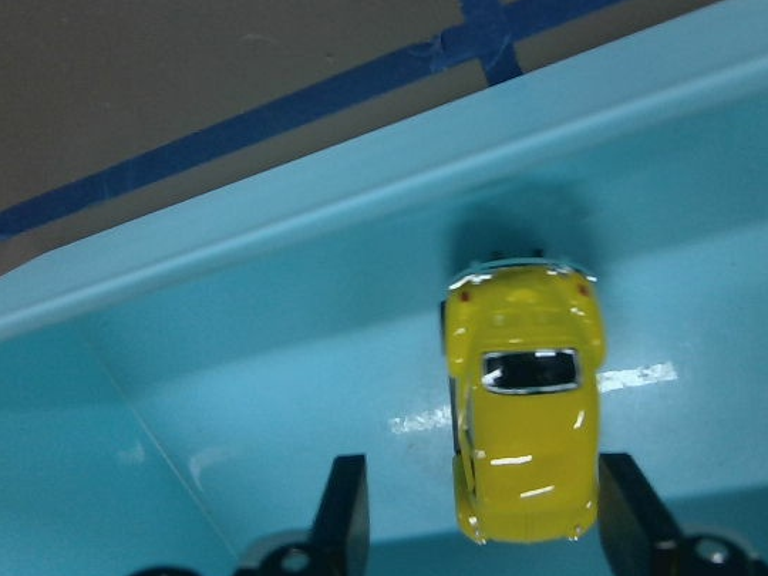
### Jaw opening for the car (cm)? Return JSON.
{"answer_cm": 3.9}

### How long is the car, as best you can tell (cm)? Return JSON.
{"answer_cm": 7.7}

### What depth does the camera see the car at (cm)? Return JSON.
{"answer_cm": 16.7}

